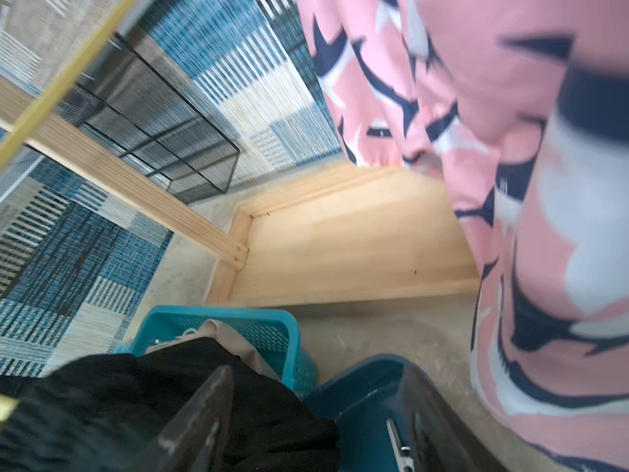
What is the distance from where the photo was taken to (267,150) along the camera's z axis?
0.660 m

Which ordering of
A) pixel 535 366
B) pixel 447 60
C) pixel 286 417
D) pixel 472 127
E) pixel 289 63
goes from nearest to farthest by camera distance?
pixel 535 366
pixel 447 60
pixel 472 127
pixel 286 417
pixel 289 63

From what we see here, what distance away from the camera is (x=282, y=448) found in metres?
0.213

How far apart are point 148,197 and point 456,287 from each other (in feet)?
1.469

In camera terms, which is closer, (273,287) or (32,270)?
(273,287)

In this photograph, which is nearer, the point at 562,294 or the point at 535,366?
the point at 562,294

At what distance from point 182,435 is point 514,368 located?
0.152 meters

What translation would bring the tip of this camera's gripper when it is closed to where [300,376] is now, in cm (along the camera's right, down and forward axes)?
(-1.7, 9.4, 19.7)

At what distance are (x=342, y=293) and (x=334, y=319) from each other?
0.216ft

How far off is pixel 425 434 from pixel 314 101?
21.43 inches

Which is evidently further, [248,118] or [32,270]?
[32,270]

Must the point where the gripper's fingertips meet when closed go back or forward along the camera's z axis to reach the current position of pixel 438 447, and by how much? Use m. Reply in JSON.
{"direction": "back", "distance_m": 0.026}

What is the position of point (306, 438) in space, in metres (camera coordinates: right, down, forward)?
(-0.007, 0.156, 0.221)

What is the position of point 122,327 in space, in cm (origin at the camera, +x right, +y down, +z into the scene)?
(-56.3, 25.0, 78.4)

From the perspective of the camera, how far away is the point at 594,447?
0.545 ft

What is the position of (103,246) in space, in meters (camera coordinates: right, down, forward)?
(-0.606, 0.029, 0.765)

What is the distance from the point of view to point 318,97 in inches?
20.44

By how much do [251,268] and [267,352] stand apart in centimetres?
17.7

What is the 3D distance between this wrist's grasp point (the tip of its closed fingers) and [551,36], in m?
0.162

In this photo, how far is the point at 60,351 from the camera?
67.3 centimetres

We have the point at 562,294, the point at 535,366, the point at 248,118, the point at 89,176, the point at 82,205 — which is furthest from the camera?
the point at 82,205

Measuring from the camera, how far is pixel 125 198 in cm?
39.8

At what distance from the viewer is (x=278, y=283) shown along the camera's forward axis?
1.583 feet

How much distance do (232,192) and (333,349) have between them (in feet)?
1.790

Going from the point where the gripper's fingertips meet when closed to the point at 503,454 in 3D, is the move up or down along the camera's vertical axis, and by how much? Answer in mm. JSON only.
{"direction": "down", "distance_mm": 131}

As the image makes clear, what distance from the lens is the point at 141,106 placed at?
1.964ft

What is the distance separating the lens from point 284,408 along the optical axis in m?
0.245
